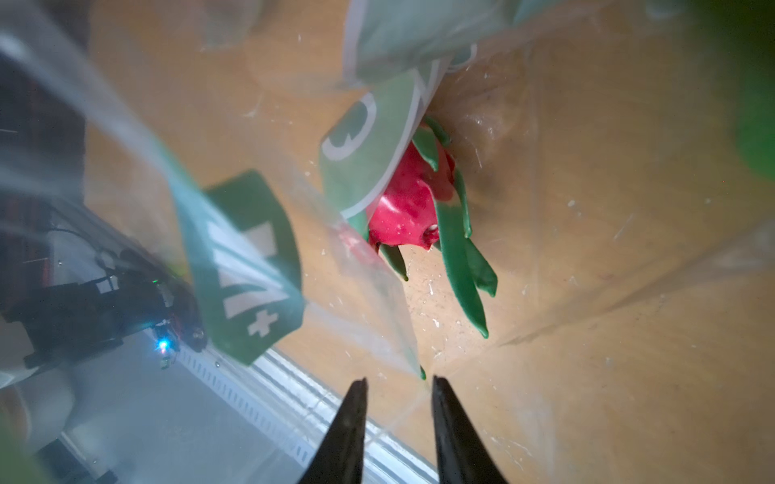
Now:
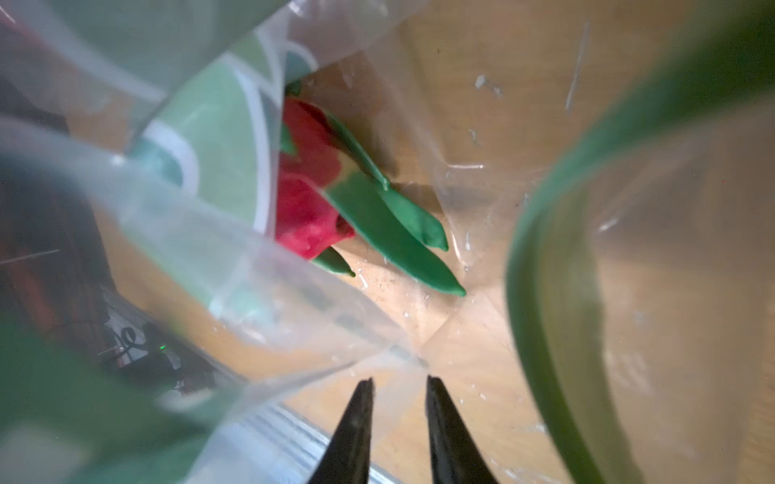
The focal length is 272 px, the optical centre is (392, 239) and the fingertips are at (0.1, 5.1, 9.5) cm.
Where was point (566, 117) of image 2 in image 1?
[613, 246]
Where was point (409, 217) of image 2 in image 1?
[474, 263]
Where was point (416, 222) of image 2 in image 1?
[477, 268]
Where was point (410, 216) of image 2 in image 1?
[475, 263]
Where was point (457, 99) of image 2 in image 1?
[553, 206]
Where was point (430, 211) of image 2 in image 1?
[492, 266]
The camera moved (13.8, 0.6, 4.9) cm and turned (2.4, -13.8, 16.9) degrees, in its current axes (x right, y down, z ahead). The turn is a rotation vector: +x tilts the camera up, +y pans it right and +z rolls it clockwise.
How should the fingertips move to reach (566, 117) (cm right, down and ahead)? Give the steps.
Match in image 1: (613, 246)
Lens distortion: small
Without the rotation = (613, 246) rotated by (-2.4, 13.8, -16.9) degrees = (741, 167)
Disparity in x = 741 - 566 = 175 px
Pixels from centre = 741 - 392 = 349 px
Depth = (focal length * move right - pixels from centre * move ahead) / disparity = (272 * 13.8 - 349 * 4.9) / 175 = (3753.6 - 1710.1) / 175 = 2043.5 / 175 = 11.7 cm
Right of the camera: about 7.5 cm
Down from the camera: about -4.9 cm
From the fingertips = (right, down, depth) - fingertips = (7.5, -4.9, 11.7) - (0.1, 5.1, 9.5) = (7.4, -10.0, 2.2) cm
Between the fingers? no
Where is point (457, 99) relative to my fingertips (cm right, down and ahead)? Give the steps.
Match in image 1: (553, 206)
Lens distortion: small
Without the rotation = (553, 206) rotated by (-2.4, 13.8, -16.9) degrees = (636, 148)
Disparity in x = 636 - 457 = 179 px
Pixels from centre = 636 - 392 = 244 px
Depth = (focal length * move right - pixels from centre * move ahead) / disparity = (272 * 13.8 - 244 * 4.9) / 179 = (3753.6 - 1195.6) / 179 = 2558 / 179 = 14.3 cm
Right of the camera: about 3.4 cm
Down from the camera: about -6.8 cm
From the fingertips = (right, down, depth) - fingertips = (3.4, -6.8, 14.3) - (0.1, 5.1, 9.5) = (3.3, -11.9, 4.8) cm
Between the fingers? no
